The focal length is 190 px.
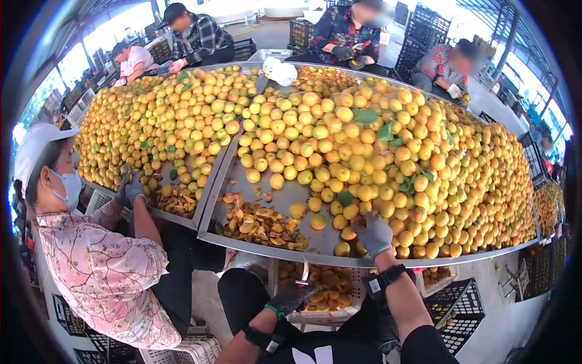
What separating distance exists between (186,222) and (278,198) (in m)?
0.300

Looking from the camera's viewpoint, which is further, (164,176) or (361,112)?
(164,176)

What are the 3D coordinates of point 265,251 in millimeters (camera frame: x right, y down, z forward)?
(-74, 179, 456)

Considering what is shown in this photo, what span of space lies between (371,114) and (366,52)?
2.544 ft

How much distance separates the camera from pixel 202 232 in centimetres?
47.3

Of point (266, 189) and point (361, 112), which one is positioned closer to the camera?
point (361, 112)

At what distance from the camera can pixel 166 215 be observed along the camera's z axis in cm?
47.8

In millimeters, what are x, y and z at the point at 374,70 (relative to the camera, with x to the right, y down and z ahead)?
(520, -727, 975)

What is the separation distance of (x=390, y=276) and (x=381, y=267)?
3.3cm

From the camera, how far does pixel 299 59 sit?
1.034 m

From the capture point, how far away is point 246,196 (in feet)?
1.997

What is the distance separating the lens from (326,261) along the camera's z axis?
45.2 centimetres

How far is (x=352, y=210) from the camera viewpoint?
19.77 inches

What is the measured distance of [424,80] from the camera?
1047 millimetres

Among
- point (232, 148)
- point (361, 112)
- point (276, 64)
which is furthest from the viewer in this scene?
point (276, 64)

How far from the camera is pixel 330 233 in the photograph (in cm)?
53.3

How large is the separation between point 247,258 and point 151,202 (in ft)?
1.647

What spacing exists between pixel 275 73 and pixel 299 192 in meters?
0.619

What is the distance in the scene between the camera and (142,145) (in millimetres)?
637

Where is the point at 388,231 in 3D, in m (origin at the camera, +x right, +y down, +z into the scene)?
(0.237, 0.125, 0.416)

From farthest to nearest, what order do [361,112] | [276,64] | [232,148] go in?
[276,64] > [232,148] > [361,112]

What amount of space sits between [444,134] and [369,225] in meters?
0.472

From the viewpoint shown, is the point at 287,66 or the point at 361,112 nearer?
the point at 361,112
